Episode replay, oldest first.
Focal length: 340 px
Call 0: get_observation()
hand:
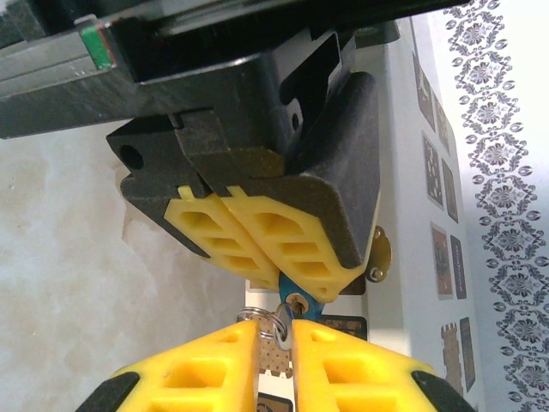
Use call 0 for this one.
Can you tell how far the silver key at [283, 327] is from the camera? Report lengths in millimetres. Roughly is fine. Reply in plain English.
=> That's 108 millimeters.
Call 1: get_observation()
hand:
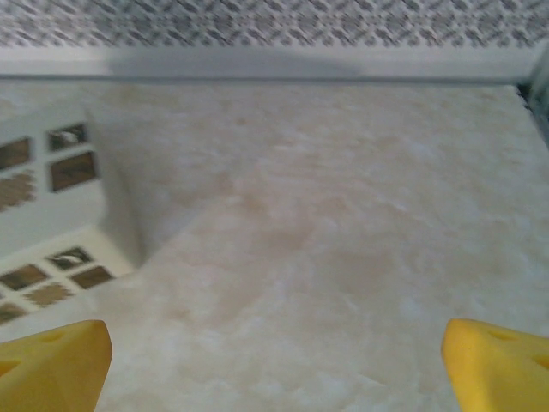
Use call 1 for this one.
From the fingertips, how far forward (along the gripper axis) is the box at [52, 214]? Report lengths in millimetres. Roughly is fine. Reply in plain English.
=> 163 millimeters.
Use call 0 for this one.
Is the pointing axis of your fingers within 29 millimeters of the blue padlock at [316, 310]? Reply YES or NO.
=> YES
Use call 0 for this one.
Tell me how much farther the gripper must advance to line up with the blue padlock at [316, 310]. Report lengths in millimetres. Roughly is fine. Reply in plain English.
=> I'd say 18 millimeters.
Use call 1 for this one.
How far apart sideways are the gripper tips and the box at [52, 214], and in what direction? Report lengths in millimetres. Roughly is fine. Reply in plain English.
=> I'd say 171 millimeters left.
